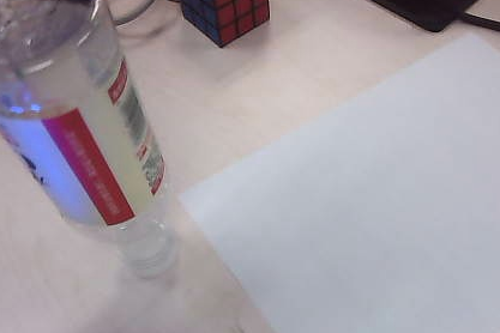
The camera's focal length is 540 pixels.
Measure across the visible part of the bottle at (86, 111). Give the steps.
Real size ≈ 5.7 cm
Opposite edges: (24, 160), (129, 79)
Size in pixels = √((129 - 24)² + (160 - 79)²) = 133 px
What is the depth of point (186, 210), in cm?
40.1
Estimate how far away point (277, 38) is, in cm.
48.7
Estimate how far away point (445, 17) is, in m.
0.484
